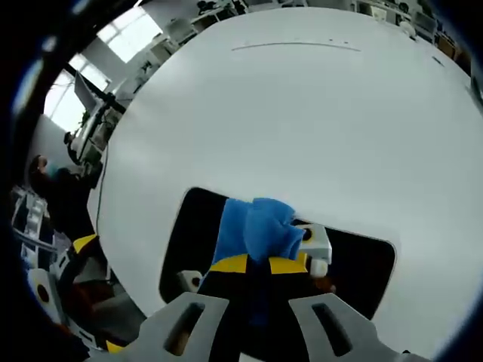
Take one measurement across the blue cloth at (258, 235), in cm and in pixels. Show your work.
Real span ~ 4.6 cm
Opposite edges: (258, 198), (258, 262)
Apparent span = 262 - 198 = 64 px
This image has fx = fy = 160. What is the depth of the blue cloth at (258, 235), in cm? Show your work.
Distance from the camera = focal length * real span / apparent span = 160 * 4.6 / 64 = 11.5 cm
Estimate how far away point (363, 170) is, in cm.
12.5
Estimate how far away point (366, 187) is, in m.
0.120
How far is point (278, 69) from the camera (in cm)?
20.7
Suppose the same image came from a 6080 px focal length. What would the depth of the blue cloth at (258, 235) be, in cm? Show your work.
Distance from the camera = focal length * real span / apparent span = 6080 * 4.6 / 64 = 437.0 cm
